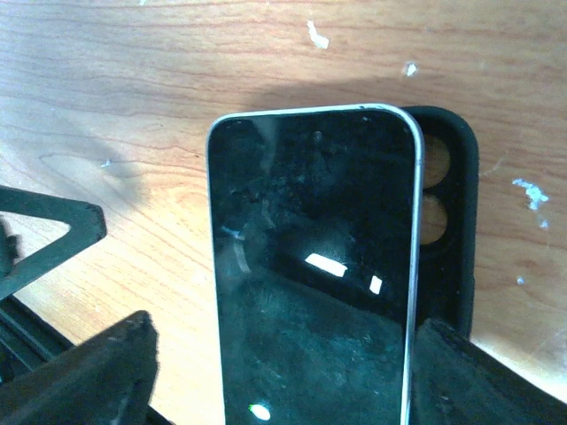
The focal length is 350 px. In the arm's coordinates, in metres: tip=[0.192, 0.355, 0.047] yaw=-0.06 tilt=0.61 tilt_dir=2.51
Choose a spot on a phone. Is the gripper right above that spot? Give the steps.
Phone: pixel (315, 186)
Going straight down, the gripper lands at: (317, 304)
Gap right in the picture ≈ 0.000 m
Gap up in the picture ≈ 0.038 m
Picture right, in the arm's axes = (cos(yaw), sin(yaw)) = (cos(-0.06), sin(-0.06)) = (0.998, -0.060)
Picture up, in the arm's axes = (-sin(yaw), cos(yaw)) = (0.060, 0.998)
Move = gap right × picture right + gap up × picture up = 0.000 × (0.998, -0.060) + 0.038 × (0.060, 0.998) = (0.002, 0.038) m
Target = tip + move = (0.192, 0.355) + (0.002, 0.038) = (0.194, 0.393) m
Distance to move = √(0.002² + 0.038²) = 0.038 m
Lined up (within 0.02 m)? 0.038 ≥ 0.02, so no
